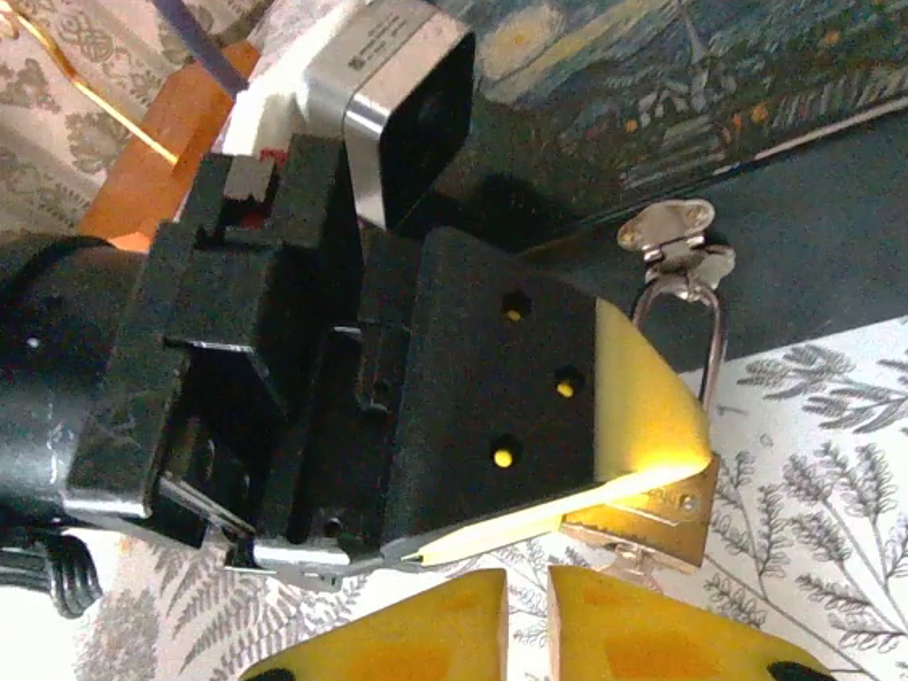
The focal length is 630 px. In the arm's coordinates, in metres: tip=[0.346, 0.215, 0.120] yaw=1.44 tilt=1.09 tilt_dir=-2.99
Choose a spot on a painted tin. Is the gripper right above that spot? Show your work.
Painted tin: at (837, 213)
Where the gripper would land: (709, 672)
Offset right in the picture ~ 0.063 m
Offset up in the picture ~ 0.087 m
Picture right, in the arm's axes = (cos(yaw), sin(yaw)) = (cos(1.44), sin(1.44)) = (0.130, 0.991)
Picture up, in the arm's axes = (-sin(yaw), cos(yaw)) = (-0.991, 0.130)
Move = offset right * picture right + offset up * picture up = 0.063 * (0.130, 0.991) + 0.087 * (-0.991, 0.130) = (-0.078, 0.074) m
Goal = tip + move = (0.346, 0.215) + (-0.078, 0.074) = (0.268, 0.289) m
Distance to move = sqrt((-0.078)**2 + 0.074**2) = 0.108 m
Lined up (within 0.02 m)? 0.108 >= 0.02, so no
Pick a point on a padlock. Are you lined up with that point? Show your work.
Padlock: at (664, 514)
Where the gripper would land: (709, 672)
Offset right in the picture ~ 0.013 m, after correcting for the viewing angle (in raw pixels, the point is left of the landing spot)
Offset up in the picture ~ 0.021 m
Picture right, in the arm's axes = (cos(yaw), sin(yaw)) = (cos(1.44), sin(1.44)) = (0.130, 0.991)
Picture up, in the arm's axes = (-sin(yaw), cos(yaw)) = (-0.991, 0.130)
Move = offset right * picture right + offset up * picture up = 0.013 * (0.130, 0.991) + 0.021 * (-0.991, 0.130) = (-0.019, 0.016) m
Goal = tip + move = (0.346, 0.215) + (-0.019, 0.016) = (0.327, 0.231) m
Distance to move = sqrt((-0.019)**2 + 0.016**2) = 0.025 m
Lined up (within 0.02 m)? 0.025 >= 0.02, so no
